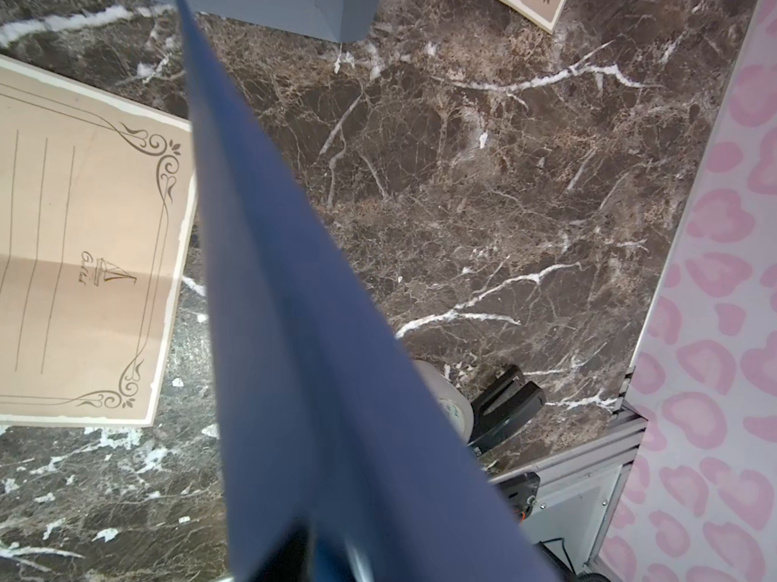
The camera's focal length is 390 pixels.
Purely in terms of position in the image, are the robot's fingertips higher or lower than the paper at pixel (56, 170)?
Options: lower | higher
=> lower
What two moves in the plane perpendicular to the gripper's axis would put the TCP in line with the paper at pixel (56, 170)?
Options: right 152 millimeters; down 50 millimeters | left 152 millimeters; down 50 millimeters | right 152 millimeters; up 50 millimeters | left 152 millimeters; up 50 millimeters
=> left 152 millimeters; up 50 millimeters
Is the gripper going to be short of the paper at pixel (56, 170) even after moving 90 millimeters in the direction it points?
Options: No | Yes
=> Yes
